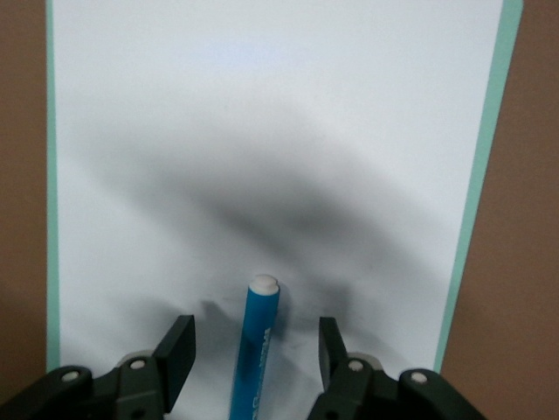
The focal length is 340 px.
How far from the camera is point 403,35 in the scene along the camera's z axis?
0.516ft

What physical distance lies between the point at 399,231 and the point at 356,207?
0.03 m

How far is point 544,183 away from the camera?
0.17m

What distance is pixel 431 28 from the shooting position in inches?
6.16

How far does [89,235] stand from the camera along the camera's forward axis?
0.18 meters

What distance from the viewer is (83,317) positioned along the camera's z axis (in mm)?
188

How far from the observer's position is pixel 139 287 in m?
0.18

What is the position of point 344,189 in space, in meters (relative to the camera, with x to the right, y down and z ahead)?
(0.032, -0.011, 0.170)

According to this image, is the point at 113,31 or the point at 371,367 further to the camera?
the point at 113,31

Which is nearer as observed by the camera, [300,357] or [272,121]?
[272,121]

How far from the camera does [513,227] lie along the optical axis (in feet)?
0.56

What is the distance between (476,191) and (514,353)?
9.4 centimetres

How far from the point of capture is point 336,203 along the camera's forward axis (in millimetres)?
171

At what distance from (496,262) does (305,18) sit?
0.16 m

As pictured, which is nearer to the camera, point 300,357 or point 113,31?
point 113,31

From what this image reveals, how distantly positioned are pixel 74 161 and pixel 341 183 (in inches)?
5.43

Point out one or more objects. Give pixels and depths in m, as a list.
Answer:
- blue marker (256, 349): 0.176 m

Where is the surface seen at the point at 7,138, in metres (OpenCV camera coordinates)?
(-0.143, -0.038, 0.174)
